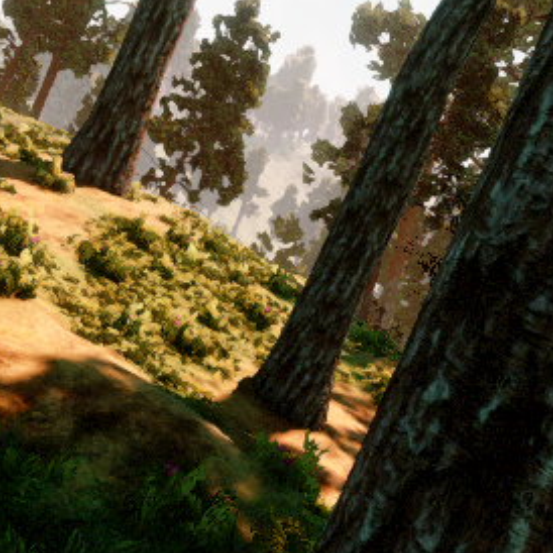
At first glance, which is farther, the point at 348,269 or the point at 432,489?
the point at 348,269

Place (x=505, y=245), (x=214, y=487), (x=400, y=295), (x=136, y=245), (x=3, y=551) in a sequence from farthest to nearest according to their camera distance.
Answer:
(x=400, y=295) > (x=136, y=245) > (x=214, y=487) > (x=3, y=551) > (x=505, y=245)

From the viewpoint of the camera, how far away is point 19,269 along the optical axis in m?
5.20

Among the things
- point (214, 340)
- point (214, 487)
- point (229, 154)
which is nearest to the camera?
point (214, 487)

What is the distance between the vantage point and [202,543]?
3397mm

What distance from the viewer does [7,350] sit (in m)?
4.33

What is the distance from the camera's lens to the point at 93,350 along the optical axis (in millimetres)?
4991

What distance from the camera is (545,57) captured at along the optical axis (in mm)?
1825

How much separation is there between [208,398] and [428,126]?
366cm

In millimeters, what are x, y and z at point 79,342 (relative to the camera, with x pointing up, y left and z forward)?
(-497, 1556, 4988)

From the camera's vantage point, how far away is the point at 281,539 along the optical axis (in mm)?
3949

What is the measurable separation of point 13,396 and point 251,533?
5.23 ft

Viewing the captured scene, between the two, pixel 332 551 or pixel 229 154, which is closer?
pixel 332 551

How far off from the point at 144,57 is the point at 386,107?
6.19 m

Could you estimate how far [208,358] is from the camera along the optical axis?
7.56 metres

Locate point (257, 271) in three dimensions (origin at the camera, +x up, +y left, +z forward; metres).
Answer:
(0.17, 0.46, 13.19)

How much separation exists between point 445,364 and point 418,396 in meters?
0.12

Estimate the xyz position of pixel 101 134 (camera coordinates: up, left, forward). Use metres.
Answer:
(2.71, 3.33, 11.65)

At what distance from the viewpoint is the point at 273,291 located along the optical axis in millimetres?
13131

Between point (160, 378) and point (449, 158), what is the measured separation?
33557 mm

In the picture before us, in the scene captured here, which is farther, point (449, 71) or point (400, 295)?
point (400, 295)

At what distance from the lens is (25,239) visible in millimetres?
6691

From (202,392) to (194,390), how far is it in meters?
0.09
